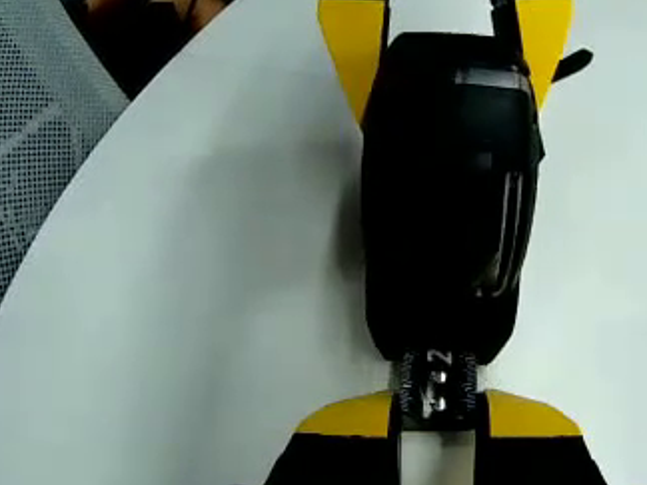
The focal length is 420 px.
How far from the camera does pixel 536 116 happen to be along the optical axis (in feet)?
0.318

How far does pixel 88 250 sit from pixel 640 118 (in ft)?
1.029

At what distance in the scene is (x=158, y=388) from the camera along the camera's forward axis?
14.6 cm

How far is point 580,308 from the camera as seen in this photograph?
0.133 metres

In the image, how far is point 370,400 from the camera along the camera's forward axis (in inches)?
4.03

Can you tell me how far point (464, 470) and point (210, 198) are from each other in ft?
0.517

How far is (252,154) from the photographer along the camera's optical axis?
216 millimetres

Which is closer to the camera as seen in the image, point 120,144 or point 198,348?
point 198,348

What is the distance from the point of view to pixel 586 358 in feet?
0.400

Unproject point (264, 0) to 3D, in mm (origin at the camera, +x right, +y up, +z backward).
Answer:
(-71, 230, -366)

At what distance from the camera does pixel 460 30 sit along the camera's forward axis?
0.279 m

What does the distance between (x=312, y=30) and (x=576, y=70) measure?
0.658 feet

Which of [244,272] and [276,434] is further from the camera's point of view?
[244,272]

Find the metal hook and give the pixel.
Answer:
(436,384)

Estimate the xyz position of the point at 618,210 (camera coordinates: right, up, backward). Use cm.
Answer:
(12.9, 1.1, -15.4)

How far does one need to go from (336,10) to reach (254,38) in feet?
0.723

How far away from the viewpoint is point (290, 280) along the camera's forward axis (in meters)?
0.165

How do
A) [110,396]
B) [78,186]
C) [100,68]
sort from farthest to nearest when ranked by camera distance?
[100,68], [78,186], [110,396]
